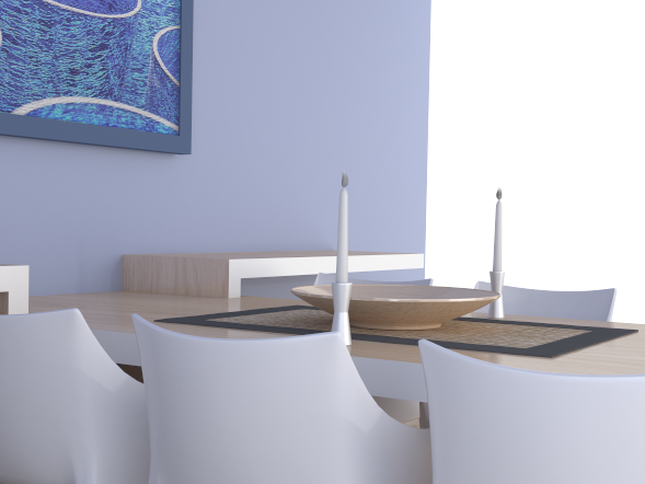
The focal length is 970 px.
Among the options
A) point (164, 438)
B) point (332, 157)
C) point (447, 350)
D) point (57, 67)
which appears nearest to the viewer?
point (447, 350)

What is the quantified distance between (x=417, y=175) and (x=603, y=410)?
12.7 feet

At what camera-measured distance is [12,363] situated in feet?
6.07

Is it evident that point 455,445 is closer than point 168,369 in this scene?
Yes

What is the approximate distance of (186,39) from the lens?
3439 mm

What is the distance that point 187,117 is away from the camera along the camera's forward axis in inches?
136

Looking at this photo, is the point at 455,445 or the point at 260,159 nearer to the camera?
the point at 455,445

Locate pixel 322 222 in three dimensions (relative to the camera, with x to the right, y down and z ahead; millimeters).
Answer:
(1, -85, 4304)

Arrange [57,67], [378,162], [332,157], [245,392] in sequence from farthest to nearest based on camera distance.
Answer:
[378,162] > [332,157] > [57,67] > [245,392]

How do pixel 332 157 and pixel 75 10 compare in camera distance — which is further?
pixel 332 157

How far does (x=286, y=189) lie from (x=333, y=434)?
2.61 meters

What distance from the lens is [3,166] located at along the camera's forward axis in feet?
9.54

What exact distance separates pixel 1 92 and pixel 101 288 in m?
0.74

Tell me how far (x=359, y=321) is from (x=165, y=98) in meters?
1.49

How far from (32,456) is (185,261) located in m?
1.32

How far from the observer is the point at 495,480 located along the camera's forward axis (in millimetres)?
1317

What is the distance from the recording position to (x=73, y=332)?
1816 millimetres

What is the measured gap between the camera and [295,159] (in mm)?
4121

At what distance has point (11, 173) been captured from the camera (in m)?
2.93

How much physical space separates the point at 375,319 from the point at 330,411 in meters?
0.65

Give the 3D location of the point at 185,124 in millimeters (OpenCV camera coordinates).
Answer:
(-479, -413, 3446)

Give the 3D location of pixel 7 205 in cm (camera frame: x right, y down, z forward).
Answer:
(-93, -11, 292)

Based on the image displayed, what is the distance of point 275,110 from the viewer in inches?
157
